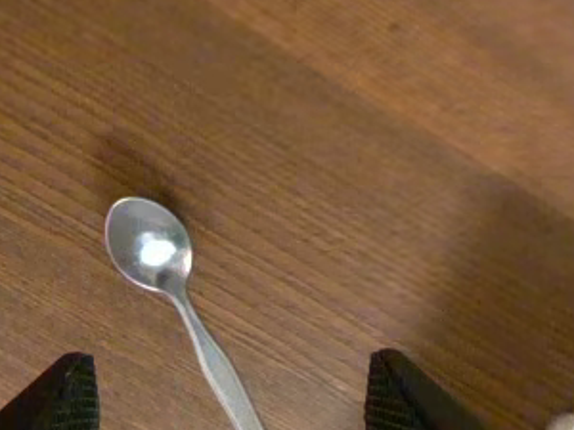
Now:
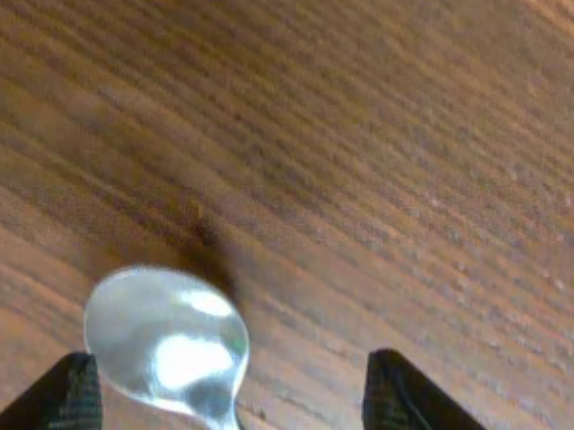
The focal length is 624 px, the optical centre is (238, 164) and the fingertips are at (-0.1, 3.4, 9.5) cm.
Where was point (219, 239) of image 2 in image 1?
[173, 197]
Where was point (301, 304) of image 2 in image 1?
[219, 230]
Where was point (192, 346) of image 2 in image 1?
[160, 250]
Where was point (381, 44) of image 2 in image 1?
[250, 95]
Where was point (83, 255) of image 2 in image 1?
[101, 205]
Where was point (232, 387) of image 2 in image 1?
[183, 273]
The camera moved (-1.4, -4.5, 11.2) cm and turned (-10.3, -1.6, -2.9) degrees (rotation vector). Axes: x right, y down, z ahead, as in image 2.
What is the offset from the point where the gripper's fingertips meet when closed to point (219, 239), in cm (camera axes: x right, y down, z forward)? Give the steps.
Same point in image 1: (173, 197)
Lens distortion: small
Corrected for the turn = (173, 197) rotated by (10.3, 1.6, 2.9) degrees = (191, 82)
Shift in y = 82 - 239 = -157 px
Pixels from centre = 82 - 164 = -82 px
Depth = (focal length * move down - pixels from centre * move ahead) / shift = (624 * (-4.5) - (-82) * 11.2) / (-157) = (-2808 - (-918.4)) / (-157) = -1889.6 / (-157) = 12.0 cm
Right of the camera = (x - centre x) * depth / focal length = (219 - 238) * 12.0 / 624 = -0.4 cm
Down from the camera = (y - centre y) * depth / focal length = (239 - 164) * 12.0 / 624 = 1.4 cm
Offset = (right, down, depth) - fingertips = (-0.4, 1.4, 12.0) - (-0.1, 3.4, 9.5) = (-0.3, -2.0, 2.5) cm
Between the fingers? no
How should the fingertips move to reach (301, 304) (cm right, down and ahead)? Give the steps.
Same point in image 1: (219, 230)
Lens distortion: small
Corrected for the turn = (219, 230) rotated by (10.3, 1.6, 2.9) degrees = (236, 117)
Shift in y = 117 - 304 = -187 px
Pixels from centre = 117 - 164 = -47 px
Depth = (focal length * move down - pixels from centre * move ahead) / shift = (624 * (-4.5) - (-47) * 11.2) / (-187) = (-2808 - (-526.4)) / (-187) = -2281.6 / (-187) = 12.2 cm
Right of the camera = (x - centre x) * depth / focal length = (301 - 238) * 12.2 / 624 = 1.2 cm
Down from the camera = (y - centre y) * depth / focal length = (304 - 164) * 12.2 / 624 = 2.7 cm
Offset = (right, down, depth) - fingertips = (1.2, 2.7, 12.2) - (-0.1, 3.4, 9.5) = (1.3, -0.7, 2.7) cm
Between the fingers? no
